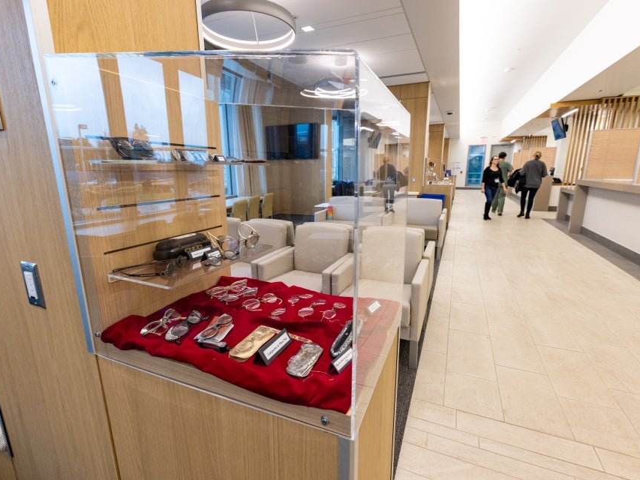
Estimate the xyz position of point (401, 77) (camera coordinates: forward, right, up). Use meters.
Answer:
(6.30, 1.63, 3.26)

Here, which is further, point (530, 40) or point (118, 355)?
point (530, 40)

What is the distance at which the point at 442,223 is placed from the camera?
4.52 m

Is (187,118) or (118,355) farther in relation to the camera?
(187,118)

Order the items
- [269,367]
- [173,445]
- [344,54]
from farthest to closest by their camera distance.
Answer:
[173,445] > [269,367] > [344,54]

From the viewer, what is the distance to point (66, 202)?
0.86 m

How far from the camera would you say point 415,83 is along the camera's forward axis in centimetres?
669

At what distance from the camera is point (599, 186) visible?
17.5 feet

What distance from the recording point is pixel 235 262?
1.22 meters

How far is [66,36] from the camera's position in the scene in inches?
33.1

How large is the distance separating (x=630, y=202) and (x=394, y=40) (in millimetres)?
4330

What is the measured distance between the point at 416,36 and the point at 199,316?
15.3 ft

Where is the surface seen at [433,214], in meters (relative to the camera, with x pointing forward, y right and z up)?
(4.62, 1.67, 0.38)

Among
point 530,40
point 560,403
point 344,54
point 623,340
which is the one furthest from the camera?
point 530,40

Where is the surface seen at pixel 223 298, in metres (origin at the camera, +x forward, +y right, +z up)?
(1.19, -0.36, -0.22)

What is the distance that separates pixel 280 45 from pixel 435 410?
156 inches

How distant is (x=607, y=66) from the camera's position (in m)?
5.23

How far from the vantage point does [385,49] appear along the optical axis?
4.78m

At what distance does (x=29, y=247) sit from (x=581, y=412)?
9.13 feet

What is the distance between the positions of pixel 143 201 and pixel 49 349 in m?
0.60

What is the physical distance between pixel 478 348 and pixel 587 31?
688 cm

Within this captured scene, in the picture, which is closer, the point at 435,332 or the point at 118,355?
the point at 118,355

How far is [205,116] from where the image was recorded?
1.24 meters
